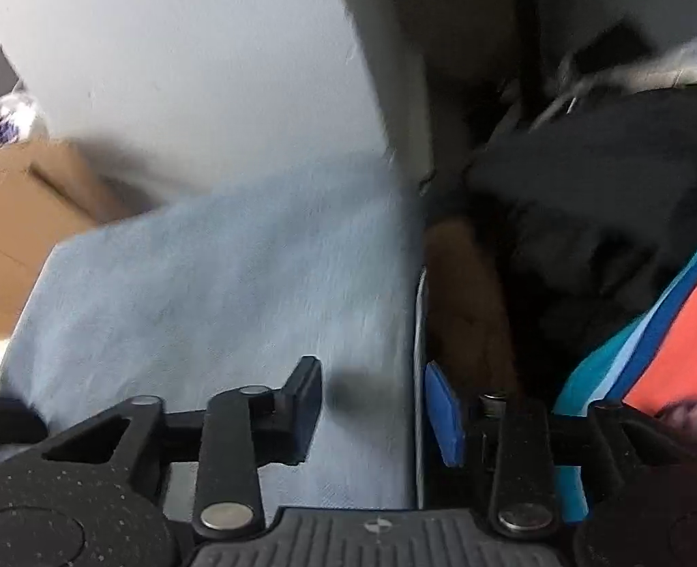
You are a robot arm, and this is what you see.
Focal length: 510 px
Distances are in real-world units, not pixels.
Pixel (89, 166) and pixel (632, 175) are 0.340 meters apart.
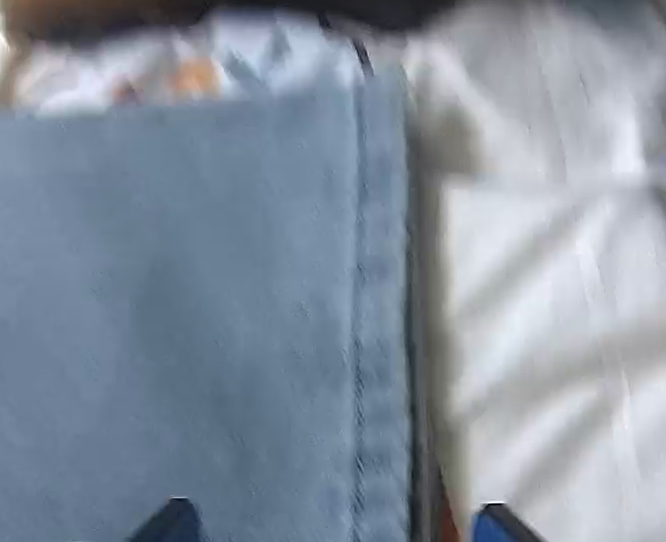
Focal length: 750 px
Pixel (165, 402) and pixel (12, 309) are 0.076 meters apart.
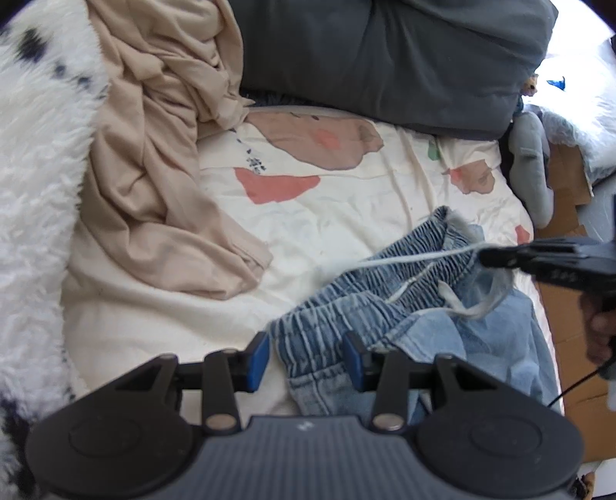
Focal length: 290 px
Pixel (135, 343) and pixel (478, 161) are 0.579 meters apart.
